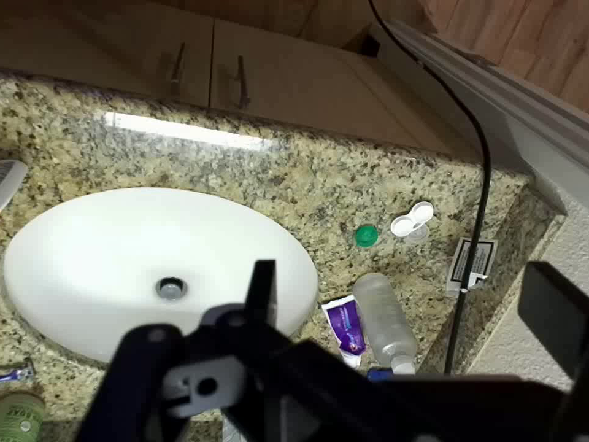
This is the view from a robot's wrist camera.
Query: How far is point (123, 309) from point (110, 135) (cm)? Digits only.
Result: 26.2
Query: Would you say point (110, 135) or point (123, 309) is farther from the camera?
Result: point (123, 309)
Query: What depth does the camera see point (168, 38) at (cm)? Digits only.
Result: 68.2
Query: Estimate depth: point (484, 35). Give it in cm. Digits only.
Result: 133.6
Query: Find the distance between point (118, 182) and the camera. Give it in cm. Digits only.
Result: 51.9
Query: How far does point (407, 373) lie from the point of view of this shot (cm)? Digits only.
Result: 54.0
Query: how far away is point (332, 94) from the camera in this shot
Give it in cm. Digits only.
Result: 66.8
